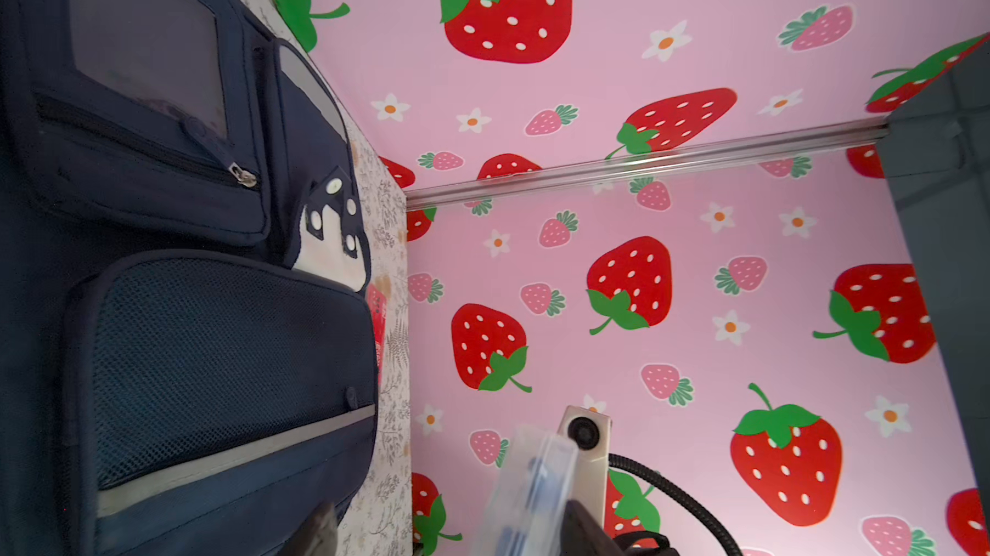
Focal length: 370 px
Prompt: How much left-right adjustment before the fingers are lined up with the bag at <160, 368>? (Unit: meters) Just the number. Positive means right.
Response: -0.132

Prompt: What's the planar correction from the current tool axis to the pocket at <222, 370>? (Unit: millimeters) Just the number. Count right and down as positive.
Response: [-123, 31]

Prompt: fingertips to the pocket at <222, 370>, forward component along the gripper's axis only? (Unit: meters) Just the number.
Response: 0.107

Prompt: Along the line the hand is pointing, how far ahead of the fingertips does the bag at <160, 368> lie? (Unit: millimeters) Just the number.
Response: 80

